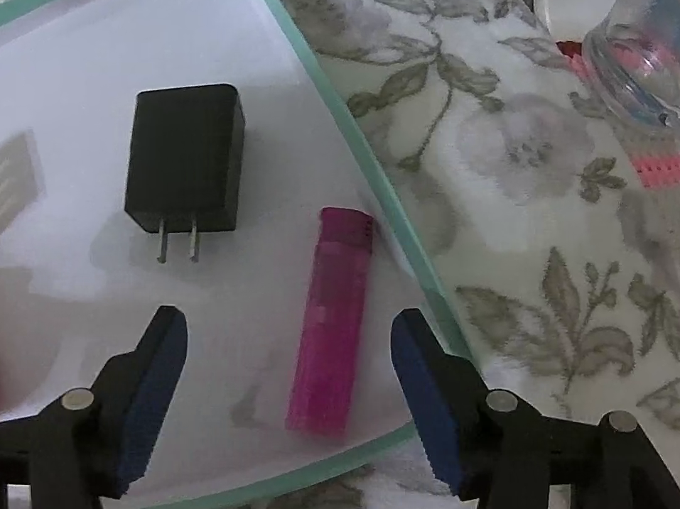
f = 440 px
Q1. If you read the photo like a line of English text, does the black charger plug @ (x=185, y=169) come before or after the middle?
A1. before

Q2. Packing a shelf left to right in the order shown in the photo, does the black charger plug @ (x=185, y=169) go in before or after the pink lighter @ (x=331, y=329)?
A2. before

